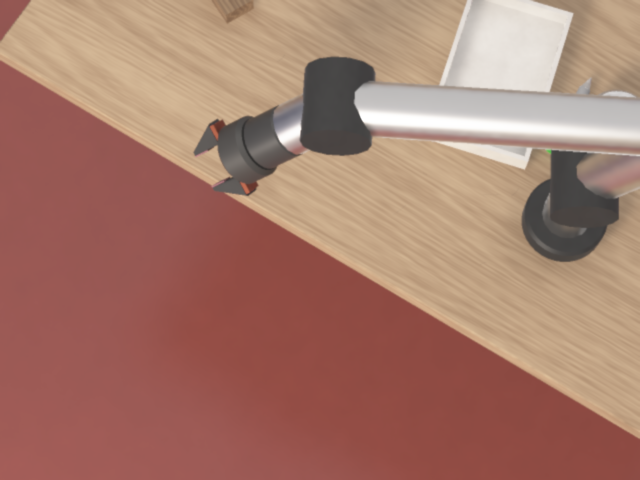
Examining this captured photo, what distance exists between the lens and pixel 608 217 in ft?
5.624

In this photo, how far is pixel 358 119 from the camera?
161.7cm

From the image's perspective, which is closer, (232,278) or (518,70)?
(518,70)

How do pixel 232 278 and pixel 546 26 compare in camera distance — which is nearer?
pixel 546 26

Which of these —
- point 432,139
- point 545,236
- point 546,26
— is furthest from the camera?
point 546,26

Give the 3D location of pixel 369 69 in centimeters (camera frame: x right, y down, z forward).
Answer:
(5.5, -18.9, 164.5)

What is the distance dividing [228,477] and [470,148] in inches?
39.36

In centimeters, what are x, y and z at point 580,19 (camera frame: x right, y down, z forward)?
(34.6, -29.3, 196.6)

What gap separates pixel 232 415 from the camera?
8.824 feet

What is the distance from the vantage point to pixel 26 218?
2796 millimetres

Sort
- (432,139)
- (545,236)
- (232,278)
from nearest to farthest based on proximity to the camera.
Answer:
(432,139) < (545,236) < (232,278)

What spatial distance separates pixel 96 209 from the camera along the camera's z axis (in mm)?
2803

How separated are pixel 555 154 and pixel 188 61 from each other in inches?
20.26

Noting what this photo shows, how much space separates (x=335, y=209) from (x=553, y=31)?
0.380m

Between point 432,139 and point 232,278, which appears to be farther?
point 232,278

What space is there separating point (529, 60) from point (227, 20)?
0.400 metres

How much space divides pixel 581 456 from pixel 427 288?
3.098ft

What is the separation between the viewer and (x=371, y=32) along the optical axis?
195.8 cm

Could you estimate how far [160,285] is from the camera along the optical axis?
9.055ft

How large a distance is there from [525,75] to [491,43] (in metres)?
0.063

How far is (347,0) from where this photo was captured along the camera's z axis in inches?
77.61

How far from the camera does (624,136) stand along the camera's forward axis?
1.552 metres

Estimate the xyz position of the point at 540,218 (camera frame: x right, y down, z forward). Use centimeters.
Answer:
(27.5, -2.7, 184.7)
